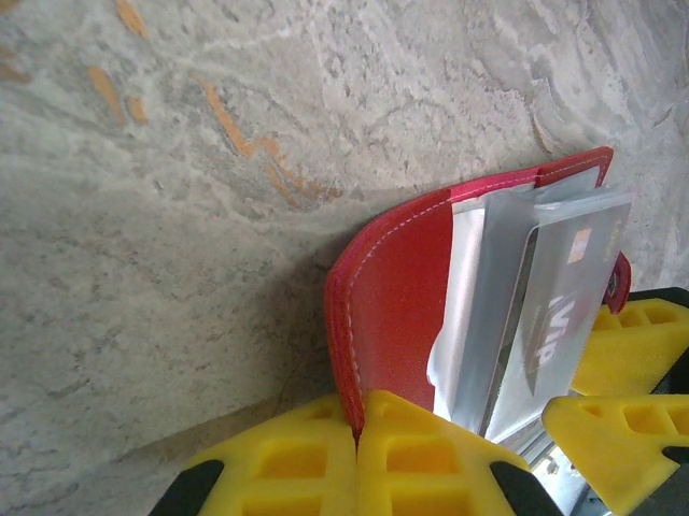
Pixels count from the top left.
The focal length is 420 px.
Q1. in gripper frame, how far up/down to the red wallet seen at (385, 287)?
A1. Shift 1.0in up.

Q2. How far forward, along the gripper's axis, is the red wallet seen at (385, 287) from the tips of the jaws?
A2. 0.5in ahead.

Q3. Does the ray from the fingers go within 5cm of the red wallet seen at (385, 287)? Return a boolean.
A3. True

